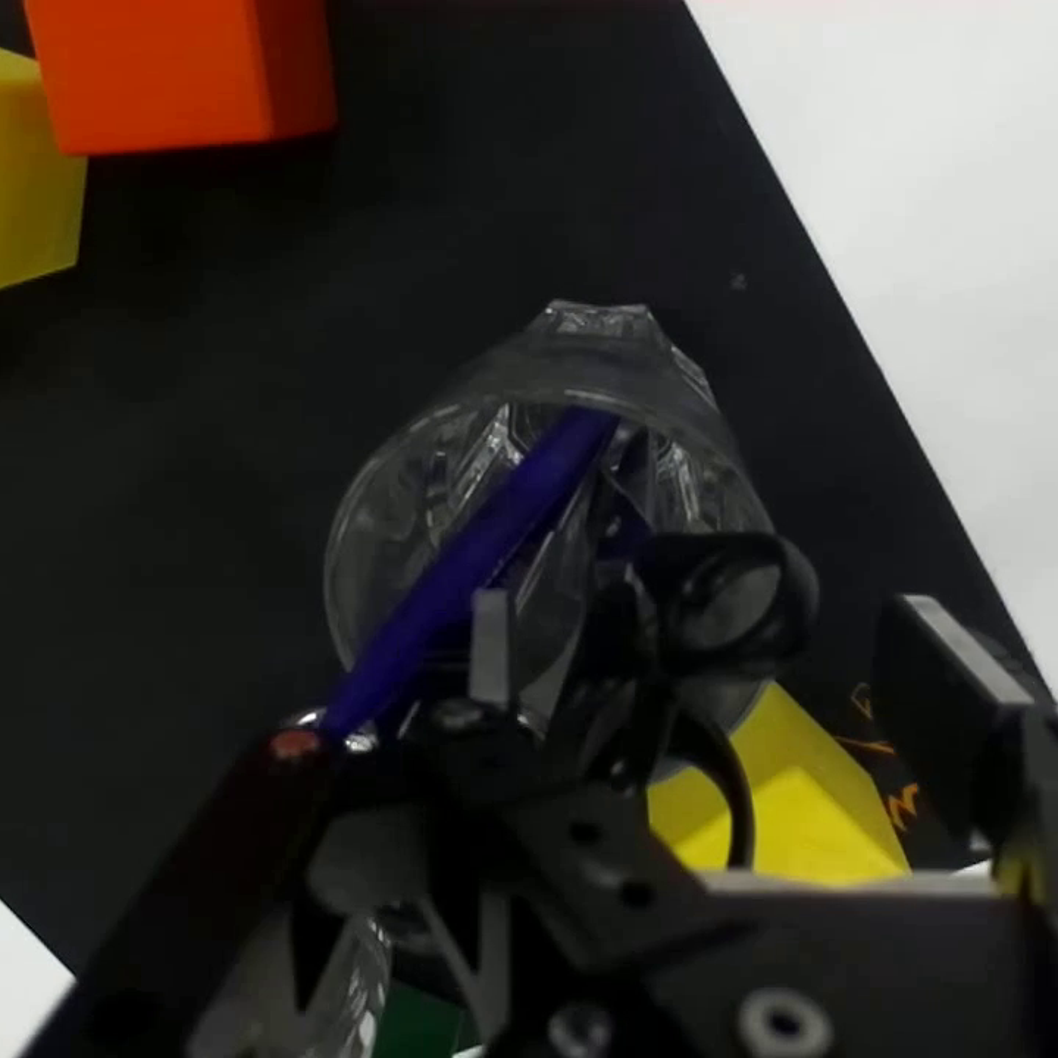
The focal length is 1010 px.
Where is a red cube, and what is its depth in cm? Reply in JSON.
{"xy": [168, 71], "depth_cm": 20.8}
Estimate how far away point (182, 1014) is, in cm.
7.8
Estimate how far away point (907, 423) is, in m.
0.267
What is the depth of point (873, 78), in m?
0.236
